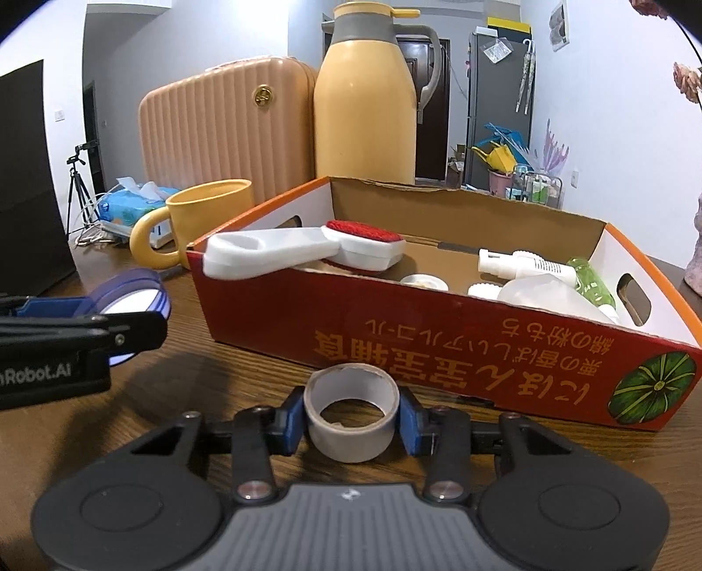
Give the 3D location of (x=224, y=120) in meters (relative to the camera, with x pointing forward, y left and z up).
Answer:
(0.369, 0.177, 0.273)

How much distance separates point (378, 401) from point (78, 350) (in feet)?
0.43

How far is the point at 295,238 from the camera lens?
0.541ft

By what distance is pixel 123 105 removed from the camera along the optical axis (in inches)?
95.14

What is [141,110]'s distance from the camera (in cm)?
37.2

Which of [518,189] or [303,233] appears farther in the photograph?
[518,189]

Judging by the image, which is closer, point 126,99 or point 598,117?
point 598,117

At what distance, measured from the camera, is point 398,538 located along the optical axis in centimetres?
4.4

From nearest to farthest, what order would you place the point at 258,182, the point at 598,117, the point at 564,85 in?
the point at 258,182 → the point at 598,117 → the point at 564,85

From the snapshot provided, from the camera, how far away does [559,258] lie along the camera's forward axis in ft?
1.00

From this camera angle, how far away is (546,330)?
12.6 centimetres

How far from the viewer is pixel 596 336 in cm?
11.7

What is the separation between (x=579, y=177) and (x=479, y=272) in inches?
61.97

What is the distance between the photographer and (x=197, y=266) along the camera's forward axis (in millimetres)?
180

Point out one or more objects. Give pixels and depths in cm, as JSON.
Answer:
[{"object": "tape roll", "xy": [353, 417], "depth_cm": 15.8}, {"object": "white brush", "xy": [303, 254], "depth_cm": 15.9}]

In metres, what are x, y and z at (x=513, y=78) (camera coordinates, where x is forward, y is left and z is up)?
(1.937, -1.353, 1.996)

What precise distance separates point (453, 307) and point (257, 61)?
40.9 centimetres

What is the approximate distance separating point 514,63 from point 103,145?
4.59 meters
